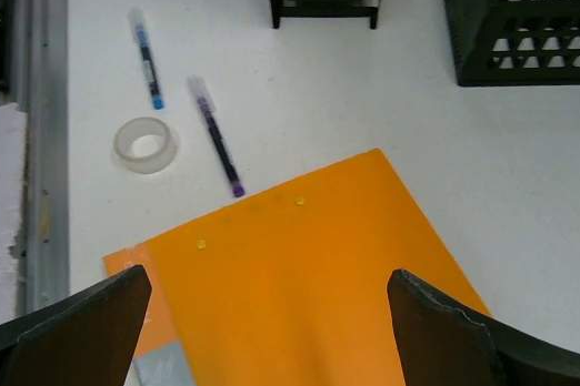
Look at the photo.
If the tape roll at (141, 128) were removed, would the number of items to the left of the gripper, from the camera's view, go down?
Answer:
yes
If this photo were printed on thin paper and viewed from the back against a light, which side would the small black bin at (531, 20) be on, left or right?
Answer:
left
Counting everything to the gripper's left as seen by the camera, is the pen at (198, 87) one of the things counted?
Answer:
yes
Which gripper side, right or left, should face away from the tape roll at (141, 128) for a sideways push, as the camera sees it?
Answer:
right
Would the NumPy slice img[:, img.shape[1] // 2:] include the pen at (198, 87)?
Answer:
no
